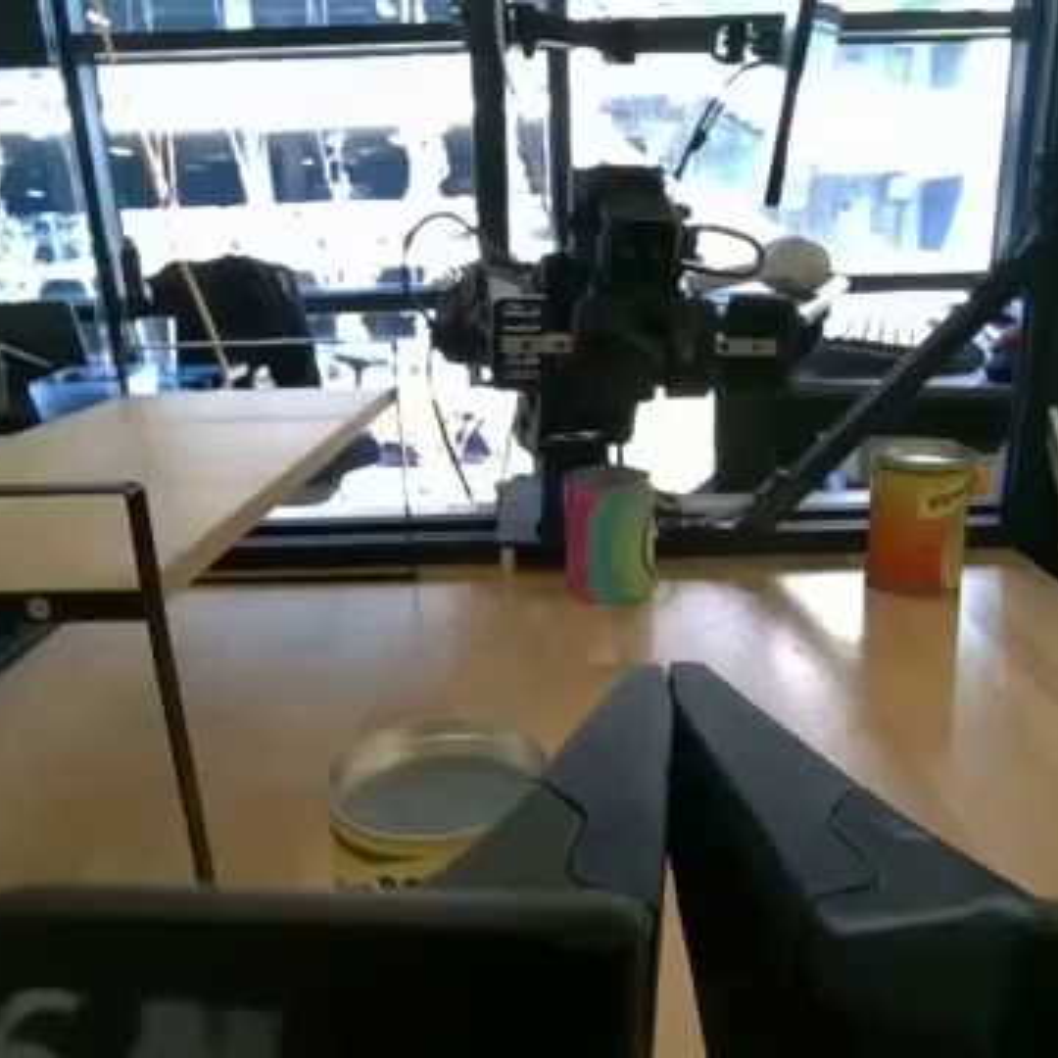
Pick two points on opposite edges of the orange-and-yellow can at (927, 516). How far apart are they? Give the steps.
True span ≈ 6.4 cm
Endpoints: (872, 515), (966, 518)
Span in pixels = √((966 − 872)² + (518 − 515)²) = 94 px
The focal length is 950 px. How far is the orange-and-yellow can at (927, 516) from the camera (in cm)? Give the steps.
Distance from the camera = focal length × true span / span in pixels = 950 × 6.4 / 94 = 64.7 cm
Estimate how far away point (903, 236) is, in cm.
341.9
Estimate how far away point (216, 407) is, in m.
0.617
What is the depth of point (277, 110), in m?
3.282
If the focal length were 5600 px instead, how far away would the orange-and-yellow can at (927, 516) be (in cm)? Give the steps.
Distance from the camera = focal length × true span / span in pixels = 5600 × 6.4 / 94 = 381.3 cm
